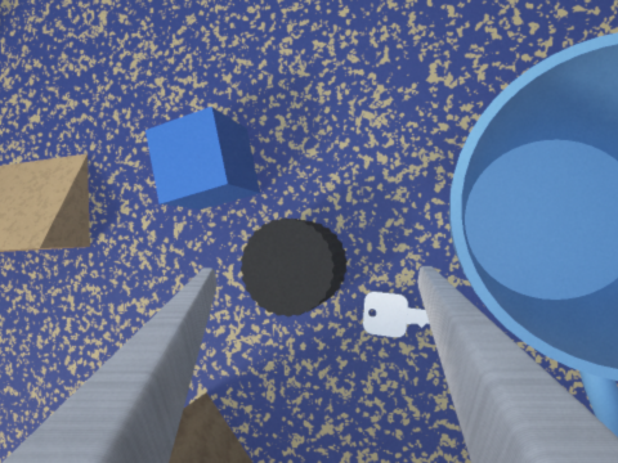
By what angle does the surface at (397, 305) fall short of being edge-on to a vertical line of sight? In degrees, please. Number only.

90

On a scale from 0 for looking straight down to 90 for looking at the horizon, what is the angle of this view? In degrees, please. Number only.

17

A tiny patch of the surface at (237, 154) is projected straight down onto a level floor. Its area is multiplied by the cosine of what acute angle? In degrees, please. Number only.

90

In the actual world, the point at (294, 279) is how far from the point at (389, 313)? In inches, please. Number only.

2

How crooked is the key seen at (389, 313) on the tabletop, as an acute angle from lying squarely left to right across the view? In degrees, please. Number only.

4

